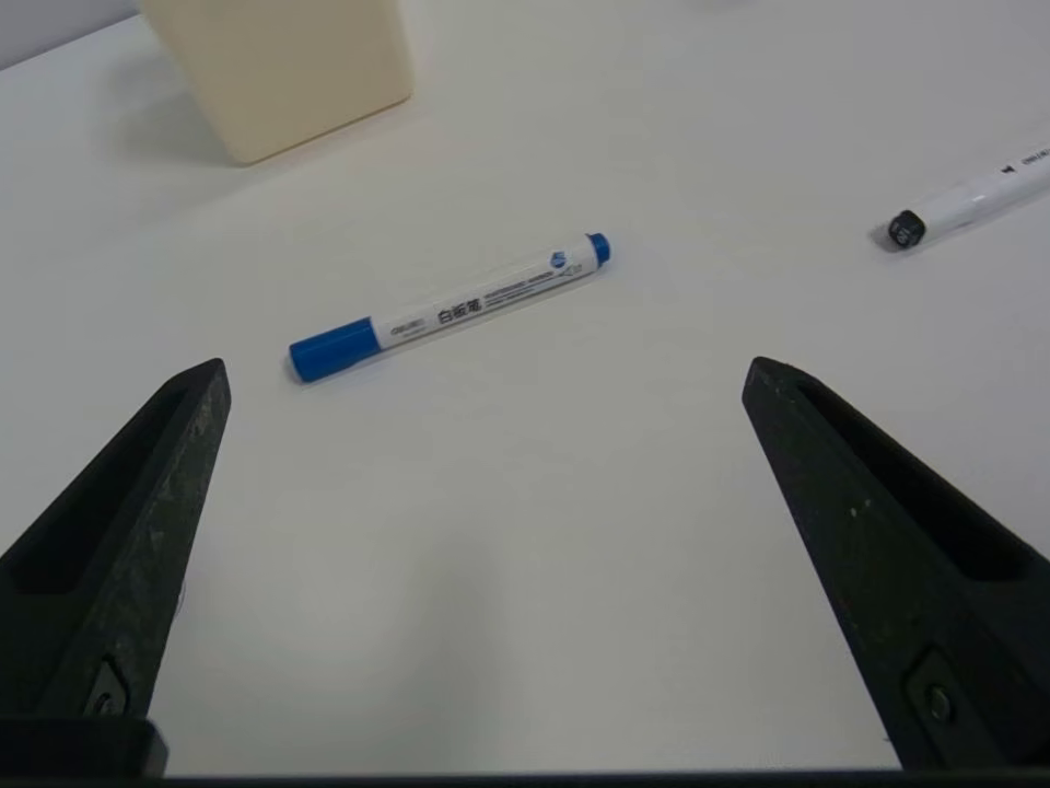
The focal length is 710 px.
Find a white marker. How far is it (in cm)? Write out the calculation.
Pixel: (328, 351)
Opposite edges: (293, 365), (610, 248)
Apparent span = √((610 − 293)² + (365 − 248)²) = 338 px
True span ≈ 14.5 cm
Depth = focal length × true span / apparent span = 710 × 14.5 / 338 = 30.5 cm
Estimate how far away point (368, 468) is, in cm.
28.9
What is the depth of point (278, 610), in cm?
26.8
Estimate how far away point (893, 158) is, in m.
0.31
